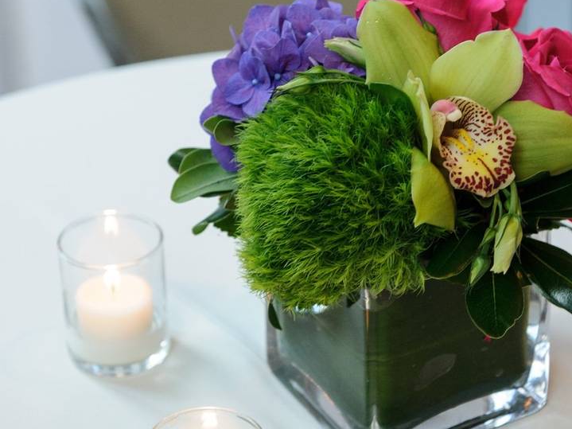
Prompt: depth of the green cymbidium orchid at (442,81)
Give it in m. Roughly is fine.
Response: 0.75 metres.

Prompt: Judging by the image, how wide do you think the white votive candle at (114,306) is? Give it in m. Roughly is fine.
Response: 0.04 metres.

Prompt: How wide must the gripper open to fit around the green dianthus ball at (328,197)? Give it in m. Roughly is fine.
Response: 0.10 metres.

Prompt: What's the range from the camera to the green dianthus ball at (328,197)? Give it in m. Roughly is fine.
Response: 0.74 metres.

Prompt: open gripper how much for the clear glass votive holder at (114,293)? Give it in m. Roughly is fine.
Response: 0.05 metres.

Prompt: From the green dianthus ball at (328,197), how far is the green cymbidium orchid at (442,81)? Give it in m. Roughly is fine.
Response: 0.08 metres.

Prompt: Camera distance of the white votive candle at (114,306)? Give it in m. Roughly is fine.
Response: 0.89 metres.

Prompt: Checking: how far is the white votive candle at (114,306) from the clear glass votive holder at (114,293)? Give it in m. Roughly is fine.
Response: 0.01 metres.

